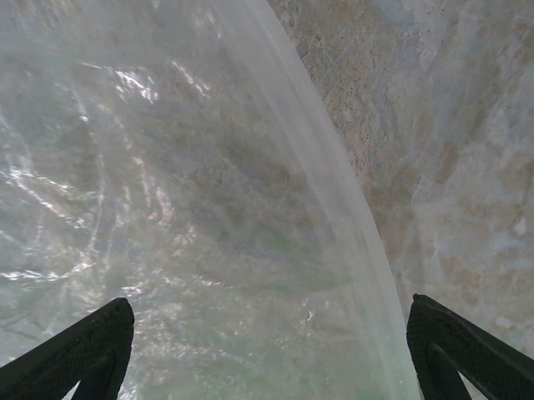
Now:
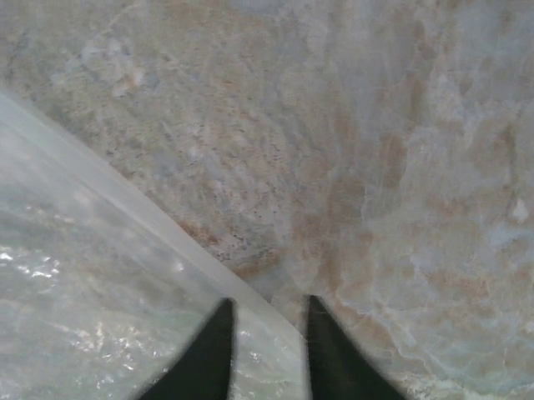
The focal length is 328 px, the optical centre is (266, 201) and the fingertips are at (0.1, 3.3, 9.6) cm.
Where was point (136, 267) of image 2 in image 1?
[232, 193]
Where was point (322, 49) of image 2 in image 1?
[427, 65]
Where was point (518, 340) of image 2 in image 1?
[488, 328]
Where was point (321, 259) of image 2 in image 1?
[373, 224]
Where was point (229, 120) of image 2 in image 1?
[345, 98]
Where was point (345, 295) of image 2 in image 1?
[379, 259]
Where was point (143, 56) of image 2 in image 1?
[302, 31]
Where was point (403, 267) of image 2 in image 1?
[427, 248]
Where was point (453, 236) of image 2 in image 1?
[469, 233]
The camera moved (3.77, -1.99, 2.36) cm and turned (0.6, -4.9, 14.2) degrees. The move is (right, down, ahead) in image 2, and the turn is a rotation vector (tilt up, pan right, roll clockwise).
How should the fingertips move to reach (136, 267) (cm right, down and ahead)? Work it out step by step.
Same point in image 1: (232, 193)
Lens distortion: small
Without the rotation = (232, 193) rotated by (-0.6, 4.9, -14.2) degrees = (259, 202)
Shift in x = 259 − 136 = 123 px
Pixels from centre = 259 − 266 = -7 px
Depth = (focal length × move right − pixels from centre × move ahead) ÷ shift = (328 × 3.77 − (-7) × 2.36) ÷ 123 = (1236.56 − (-16.52)) ÷ 123 = 1253.08 ÷ 123 = 10.2 cm
Right of the camera = (x − centre x) × depth ÷ focal length = (136 − 266) × 10.2 ÷ 328 = -4.0 cm
Down from the camera = (y − centre y) × depth ÷ focal length = (267 − 201) × 10.2 ÷ 328 = 2.1 cm
Offset = (right, down, depth) − fingertips = (-4.0, 2.1, 10.2) − (0.1, 3.3, 9.6) = (-4.1, -1.2, 0.6) cm
Between the fingers? maybe
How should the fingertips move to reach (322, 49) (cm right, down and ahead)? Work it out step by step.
Same point in image 1: (427, 65)
Lens distortion: small
Without the rotation = (427, 65) rotated by (-0.6, 4.9, -14.2) degrees = (422, 23)
Shift in x = 422 − 322 = 100 px
Pixels from centre = 422 − 266 = 156 px
Depth = (focal length × move right − pixels from centre × move ahead) ÷ shift = (328 × 3.77 − 156 × 2.36) ÷ 100 = (1236.56 − 368.16) ÷ 100 = 868.4 ÷ 100 = 8.7 cm
Right of the camera = (x − centre x) × depth ÷ focal length = (322 − 266) × 8.7 ÷ 328 = 1.5 cm
Down from the camera = (y − centre y) × depth ÷ focal length = (49 − 201) × 8.7 ÷ 328 = -4.0 cm
Offset = (right, down, depth) − fingertips = (1.5, -4.0, 8.7) − (0.1, 3.3, 9.6) = (1.4, -7.3, -0.9) cm
Between the fingers? no
